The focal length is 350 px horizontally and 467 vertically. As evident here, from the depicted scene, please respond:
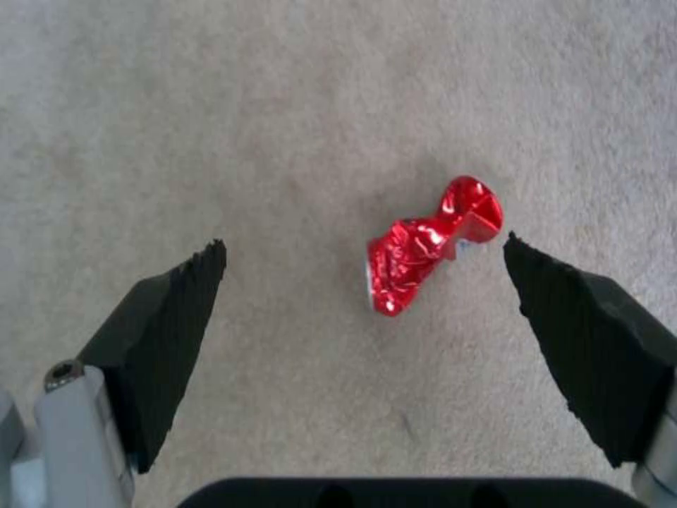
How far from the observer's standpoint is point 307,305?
35.9 cm

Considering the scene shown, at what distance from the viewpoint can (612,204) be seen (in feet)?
1.111

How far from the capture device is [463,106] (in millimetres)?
367

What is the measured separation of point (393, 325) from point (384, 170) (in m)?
0.123

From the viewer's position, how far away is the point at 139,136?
404 millimetres

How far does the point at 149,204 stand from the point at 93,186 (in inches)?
2.92

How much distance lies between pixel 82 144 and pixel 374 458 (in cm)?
42.9

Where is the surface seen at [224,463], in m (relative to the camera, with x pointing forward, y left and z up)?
(0.349, 0.115, -0.159)

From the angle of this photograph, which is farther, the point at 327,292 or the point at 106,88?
the point at 106,88

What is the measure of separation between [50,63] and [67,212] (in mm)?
151

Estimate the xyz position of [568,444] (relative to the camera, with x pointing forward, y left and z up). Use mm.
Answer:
(318, -215, -133)

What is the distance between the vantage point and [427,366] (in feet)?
1.113

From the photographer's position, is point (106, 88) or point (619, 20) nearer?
point (619, 20)

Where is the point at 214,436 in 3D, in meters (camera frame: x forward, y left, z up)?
(0.353, 0.127, -0.141)

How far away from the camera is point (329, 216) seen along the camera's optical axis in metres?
0.367

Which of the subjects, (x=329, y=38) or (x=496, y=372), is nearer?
(x=496, y=372)

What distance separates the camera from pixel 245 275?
1.211 feet

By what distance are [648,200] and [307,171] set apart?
34.2 centimetres

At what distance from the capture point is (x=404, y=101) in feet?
1.229

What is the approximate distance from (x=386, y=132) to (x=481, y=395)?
0.222m

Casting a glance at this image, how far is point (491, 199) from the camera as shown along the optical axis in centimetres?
30.0
